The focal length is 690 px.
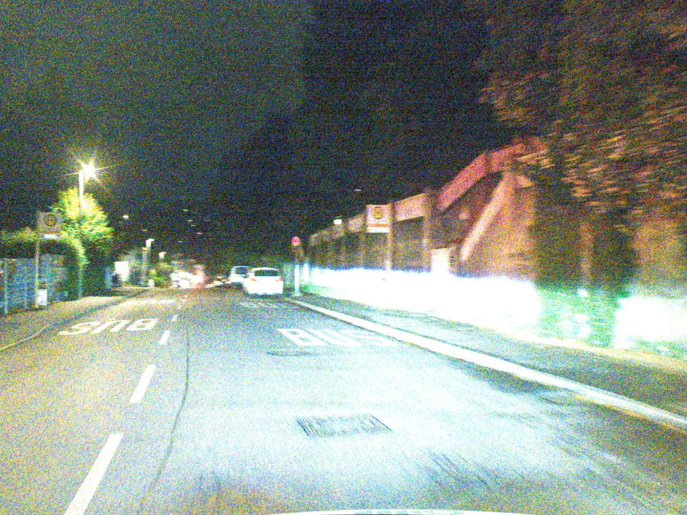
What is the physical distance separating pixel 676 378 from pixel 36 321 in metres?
17.4

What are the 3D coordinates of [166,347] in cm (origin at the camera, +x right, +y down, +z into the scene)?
(-338, 164, 1342)

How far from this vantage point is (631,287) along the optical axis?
37.5 ft

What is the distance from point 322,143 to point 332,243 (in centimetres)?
487

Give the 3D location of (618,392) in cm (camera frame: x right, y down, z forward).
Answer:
(319, 149, 791)

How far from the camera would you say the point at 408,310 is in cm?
2093

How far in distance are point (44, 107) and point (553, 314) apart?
128ft

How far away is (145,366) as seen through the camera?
36.0 ft

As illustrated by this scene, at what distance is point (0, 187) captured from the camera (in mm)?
43121

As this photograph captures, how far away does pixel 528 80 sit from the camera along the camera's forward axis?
12086 millimetres

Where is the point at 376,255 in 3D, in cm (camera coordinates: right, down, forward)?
(125, -6, 2638)

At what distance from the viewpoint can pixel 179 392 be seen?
27.6ft

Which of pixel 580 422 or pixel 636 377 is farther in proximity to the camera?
pixel 636 377

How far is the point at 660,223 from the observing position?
35.9 ft

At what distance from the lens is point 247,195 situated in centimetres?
6073

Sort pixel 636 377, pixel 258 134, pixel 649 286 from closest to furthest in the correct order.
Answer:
pixel 636 377 < pixel 649 286 < pixel 258 134

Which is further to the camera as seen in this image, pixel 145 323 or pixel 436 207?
pixel 436 207

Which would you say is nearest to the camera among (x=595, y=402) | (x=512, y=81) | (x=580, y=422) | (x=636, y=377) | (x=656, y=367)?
(x=580, y=422)

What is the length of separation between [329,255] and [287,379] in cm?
2611

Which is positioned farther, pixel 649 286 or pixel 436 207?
pixel 436 207

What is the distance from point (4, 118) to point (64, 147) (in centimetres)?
396

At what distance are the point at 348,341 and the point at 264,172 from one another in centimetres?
5436

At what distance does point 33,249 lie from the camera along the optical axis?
3156 cm
